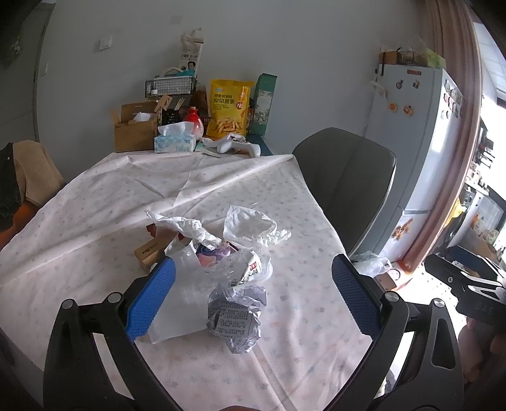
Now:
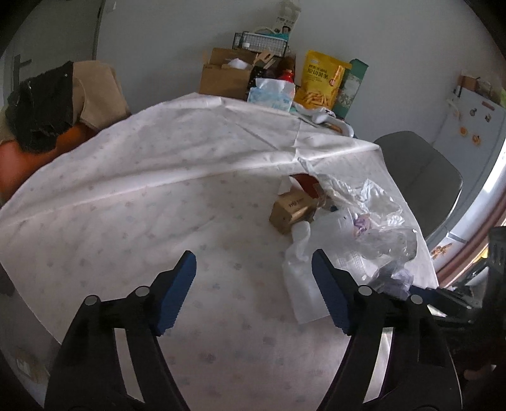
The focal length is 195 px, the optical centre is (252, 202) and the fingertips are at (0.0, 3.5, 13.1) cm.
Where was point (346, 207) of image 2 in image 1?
[191, 243]
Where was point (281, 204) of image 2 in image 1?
[137, 253]
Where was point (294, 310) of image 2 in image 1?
[149, 333]
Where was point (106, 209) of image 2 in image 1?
[43, 274]
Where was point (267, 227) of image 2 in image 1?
[137, 270]
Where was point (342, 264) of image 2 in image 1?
[188, 295]
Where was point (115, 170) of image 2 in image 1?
[48, 243]
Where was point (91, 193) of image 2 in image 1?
[33, 264]
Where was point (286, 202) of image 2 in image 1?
[141, 251]
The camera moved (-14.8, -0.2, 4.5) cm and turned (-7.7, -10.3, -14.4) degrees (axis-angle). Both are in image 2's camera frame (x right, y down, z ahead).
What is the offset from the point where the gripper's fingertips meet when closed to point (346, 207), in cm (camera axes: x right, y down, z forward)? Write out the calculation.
Match in image 1: (191, 243)
Lens distortion: too large to triangulate
Depth: about 21.9 cm
Right of the camera: about 11.5 cm
Down from the camera: about 0.6 cm
Offset = (right, down, depth) - fingertips = (11.5, 0.6, 21.9) - (0.0, 3.5, 13.1) = (11.5, -2.9, 8.8) cm
If I closed now, would that point be between the fingertips? no
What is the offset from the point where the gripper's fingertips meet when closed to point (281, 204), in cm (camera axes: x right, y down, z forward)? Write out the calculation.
Match in image 1: (137, 253)
Lens distortion: too large to triangulate
Depth: about 20.1 cm
Right of the camera = (x - centre x) * depth / focal length = (281 - 252) * 20.1 / 195 = 3.0 cm
Down from the camera = (y - centre y) * depth / focal length = (204 - 202) * 20.1 / 195 = 0.2 cm
Offset = (right, down, depth) - fingertips = (3.0, 0.2, 20.1) - (0.0, 3.5, 13.1) = (3.0, -3.3, 7.0) cm
If I closed now, would that point be between the fingertips? no
